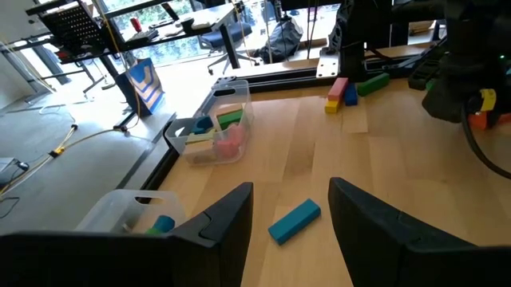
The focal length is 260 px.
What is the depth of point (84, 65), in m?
3.562
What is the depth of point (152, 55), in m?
3.485
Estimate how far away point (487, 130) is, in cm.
40.5
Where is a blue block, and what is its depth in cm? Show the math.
Position in the image: (295, 221)
Edges: (273, 237), (317, 204)
Span in the image = √((317 - 273)² + (237 - 204)²) = 55 px
Actual span ≈ 7.7 cm
Depth = focal length × actual span / span in the image = 260 × 7.7 / 55 = 36.4 cm
